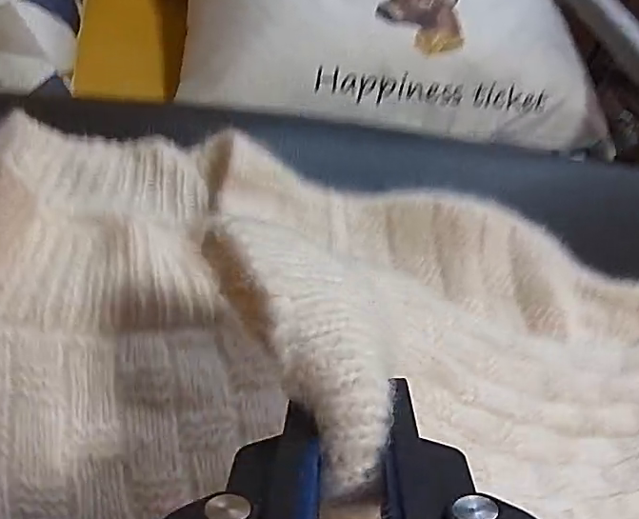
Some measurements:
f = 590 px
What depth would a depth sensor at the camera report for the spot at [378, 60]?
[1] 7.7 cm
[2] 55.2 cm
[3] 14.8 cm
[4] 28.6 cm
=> [2] 55.2 cm
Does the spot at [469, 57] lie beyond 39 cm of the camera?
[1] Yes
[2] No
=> [1] Yes
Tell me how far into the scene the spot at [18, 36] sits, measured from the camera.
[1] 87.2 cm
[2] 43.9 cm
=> [2] 43.9 cm
